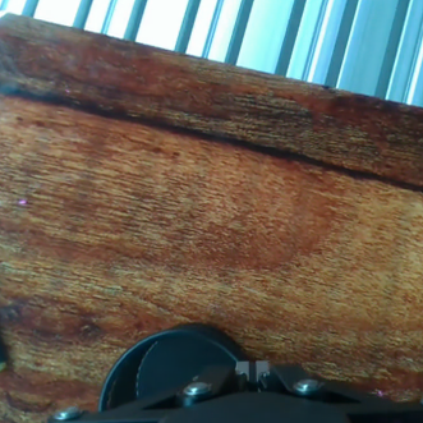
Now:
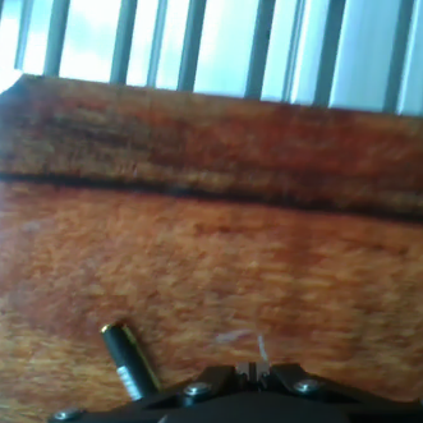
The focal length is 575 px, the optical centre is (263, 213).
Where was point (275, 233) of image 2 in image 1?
[79, 130]
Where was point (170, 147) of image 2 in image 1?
[7, 58]
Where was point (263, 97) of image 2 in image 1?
[85, 31]
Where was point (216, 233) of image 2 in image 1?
[33, 125]
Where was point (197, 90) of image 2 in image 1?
[35, 19]
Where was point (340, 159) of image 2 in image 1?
[136, 82]
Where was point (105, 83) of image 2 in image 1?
out of view
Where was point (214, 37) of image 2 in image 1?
out of view
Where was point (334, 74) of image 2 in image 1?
[140, 22]
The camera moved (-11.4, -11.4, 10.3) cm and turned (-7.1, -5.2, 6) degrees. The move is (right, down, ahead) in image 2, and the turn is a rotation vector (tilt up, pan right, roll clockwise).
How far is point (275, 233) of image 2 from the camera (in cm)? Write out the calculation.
In image 1: (79, 130)
Lens distortion: small
With the camera's turn undone = (79, 130) rotated by (7.1, 5.2, -6) degrees = (120, 76)
Parallax in y = 76 − 233 = -157 px
Pixels from centre = 76 − 213 = -137 px
Depth = (focal length × move down − pixels from centre × move ahead) / parallax = (575 × (-11.4) − (-137) × 10.3) / (-157) = (-6555 − (-1411.1)) / (-157) = -5143.9 / (-157) = 32.8 cm
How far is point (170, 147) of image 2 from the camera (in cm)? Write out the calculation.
In image 1: (7, 58)
Lens distortion: small
With the camera's turn undone = (7, 58) rotated by (7.1, 5.2, -6) degrees = (40, 12)
Parallax in y = 12 − 147 = -135 px
Pixels from centre = 12 − 213 = -201 px
Depth = (focal length × move down − pixels from centre × move ahead) / parallax = (575 × (-11.4) − (-201) × 10.3) / (-135) = (-6555 − (-2070.3)) / (-135) = -4484.7 / (-135) = 33.2 cm
